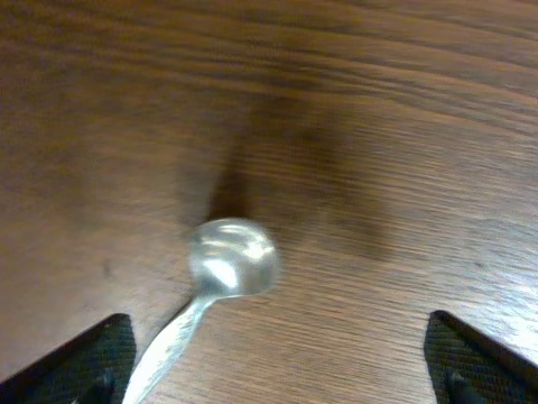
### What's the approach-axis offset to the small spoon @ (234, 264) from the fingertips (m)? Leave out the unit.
0.020

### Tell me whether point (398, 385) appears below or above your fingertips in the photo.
below

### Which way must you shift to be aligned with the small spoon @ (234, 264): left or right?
left

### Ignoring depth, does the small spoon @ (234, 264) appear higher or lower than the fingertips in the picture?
higher

